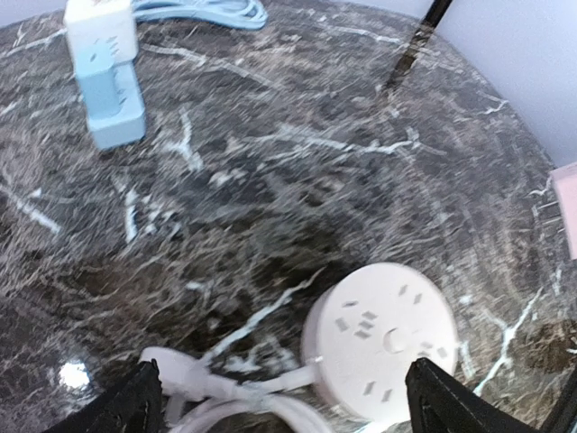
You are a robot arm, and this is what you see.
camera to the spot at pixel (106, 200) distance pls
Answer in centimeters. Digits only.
19.4
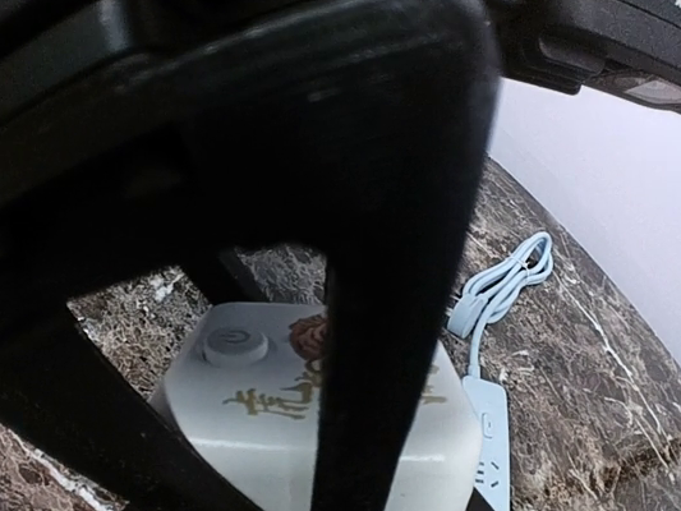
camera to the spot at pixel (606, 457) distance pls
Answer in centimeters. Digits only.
35.3
